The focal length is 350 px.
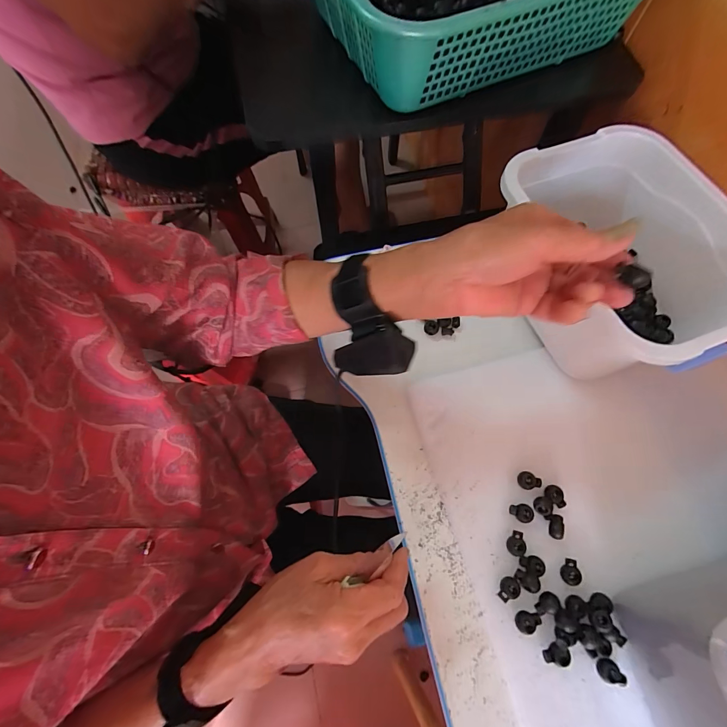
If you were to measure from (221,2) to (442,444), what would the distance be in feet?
2.28

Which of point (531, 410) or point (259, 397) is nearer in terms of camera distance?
point (531, 410)

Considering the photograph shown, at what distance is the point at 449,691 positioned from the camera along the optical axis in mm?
314

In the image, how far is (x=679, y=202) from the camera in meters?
0.37

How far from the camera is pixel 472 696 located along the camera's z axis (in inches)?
12.35

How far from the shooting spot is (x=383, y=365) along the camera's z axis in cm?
27.7

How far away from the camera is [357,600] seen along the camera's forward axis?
0.25 metres

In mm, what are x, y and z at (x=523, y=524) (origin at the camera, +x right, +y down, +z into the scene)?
(158, 159, 344)

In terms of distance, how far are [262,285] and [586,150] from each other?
0.38m

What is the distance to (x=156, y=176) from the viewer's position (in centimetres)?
71.9

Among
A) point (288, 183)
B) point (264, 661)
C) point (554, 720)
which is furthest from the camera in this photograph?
point (288, 183)

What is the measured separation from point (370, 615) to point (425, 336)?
0.29 metres

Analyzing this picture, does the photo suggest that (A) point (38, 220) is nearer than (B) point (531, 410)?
Yes

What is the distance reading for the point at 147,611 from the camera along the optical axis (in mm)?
271

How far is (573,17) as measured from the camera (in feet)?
1.22

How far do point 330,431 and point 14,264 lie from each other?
0.35m

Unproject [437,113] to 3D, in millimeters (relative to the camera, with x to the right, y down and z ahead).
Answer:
(87, -296, 412)

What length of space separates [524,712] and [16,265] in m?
0.50

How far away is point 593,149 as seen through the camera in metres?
0.38

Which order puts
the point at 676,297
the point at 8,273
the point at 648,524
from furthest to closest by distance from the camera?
the point at 676,297 > the point at 648,524 > the point at 8,273

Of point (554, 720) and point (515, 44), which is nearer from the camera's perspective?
point (554, 720)

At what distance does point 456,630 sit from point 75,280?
16.40 inches

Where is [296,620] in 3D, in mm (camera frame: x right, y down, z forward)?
(-47, 181, 245)
